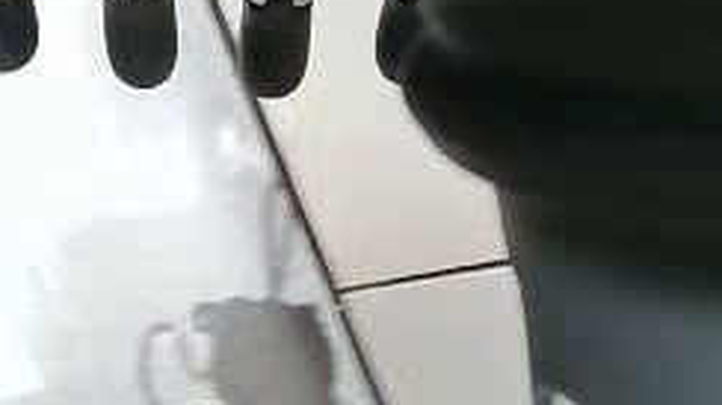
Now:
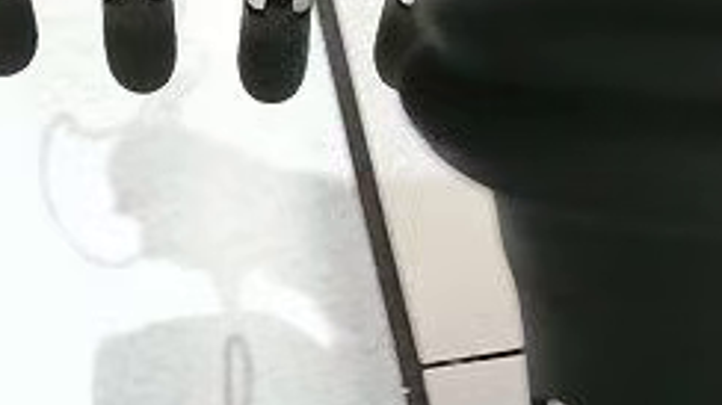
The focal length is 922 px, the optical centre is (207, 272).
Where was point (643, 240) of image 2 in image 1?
on the gripper
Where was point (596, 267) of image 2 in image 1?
on the gripper
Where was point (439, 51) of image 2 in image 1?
on the gripper
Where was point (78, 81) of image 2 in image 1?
out of view
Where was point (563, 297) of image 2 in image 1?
on the gripper
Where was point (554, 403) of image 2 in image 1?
on the gripper
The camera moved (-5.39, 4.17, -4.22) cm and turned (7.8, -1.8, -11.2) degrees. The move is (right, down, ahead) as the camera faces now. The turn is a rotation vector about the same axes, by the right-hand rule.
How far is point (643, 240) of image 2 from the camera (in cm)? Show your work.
In image 1: it moves with the camera, so can't triangulate
Estimated depth ~ 6.2 cm
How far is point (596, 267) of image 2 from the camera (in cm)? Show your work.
In image 1: it moves with the camera, so can't triangulate
Estimated depth ~ 6.5 cm
